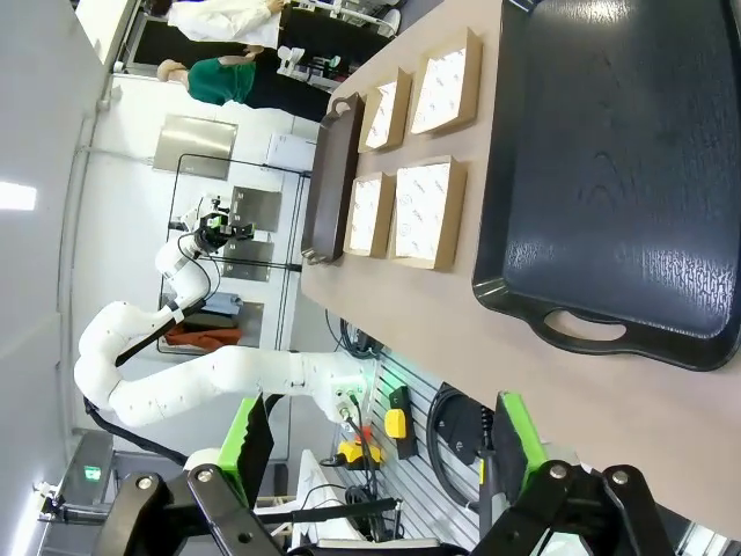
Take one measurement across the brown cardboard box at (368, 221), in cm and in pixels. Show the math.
Real size: about 14.3 cm
Opposite edges: (364, 255), (376, 174)
Size in pixels = sqrt((376 - 364)^2 + (255 - 174)^2) = 82 px
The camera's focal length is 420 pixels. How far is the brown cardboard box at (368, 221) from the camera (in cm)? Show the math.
Distance from the camera = focal length * real size / size in pixels = 420 * 14.3 / 82 = 73.2 cm
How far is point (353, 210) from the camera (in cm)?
81.3
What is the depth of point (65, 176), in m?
2.749
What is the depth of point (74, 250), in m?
3.248
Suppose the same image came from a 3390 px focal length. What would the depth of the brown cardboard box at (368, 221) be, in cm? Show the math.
Distance from the camera = focal length * real size / size in pixels = 3390 * 14.3 / 82 = 591.2 cm
